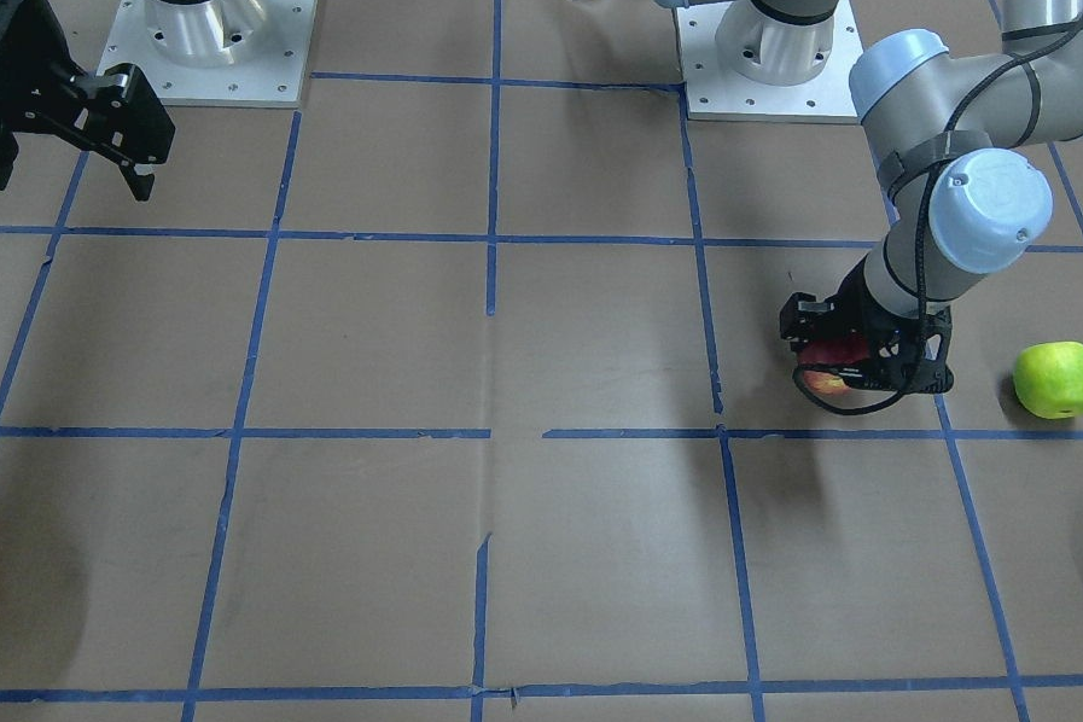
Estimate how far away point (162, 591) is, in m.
0.766
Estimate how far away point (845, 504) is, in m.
0.832
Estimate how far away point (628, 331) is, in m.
0.916
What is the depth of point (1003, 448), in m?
0.869
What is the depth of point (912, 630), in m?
0.773
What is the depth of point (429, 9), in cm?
115.6
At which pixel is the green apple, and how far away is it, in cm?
(1051, 379), 84.1 cm
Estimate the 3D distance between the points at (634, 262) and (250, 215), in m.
0.445
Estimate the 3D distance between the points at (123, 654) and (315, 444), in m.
0.240
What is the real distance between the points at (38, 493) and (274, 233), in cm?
35.2
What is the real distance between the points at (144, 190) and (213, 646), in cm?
42.3
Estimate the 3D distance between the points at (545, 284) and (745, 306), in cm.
22.6
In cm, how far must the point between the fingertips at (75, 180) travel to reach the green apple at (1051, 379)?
87.6
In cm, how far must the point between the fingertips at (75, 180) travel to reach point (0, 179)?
4.5
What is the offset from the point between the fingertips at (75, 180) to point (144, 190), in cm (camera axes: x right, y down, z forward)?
5.0, 0.8, -0.8
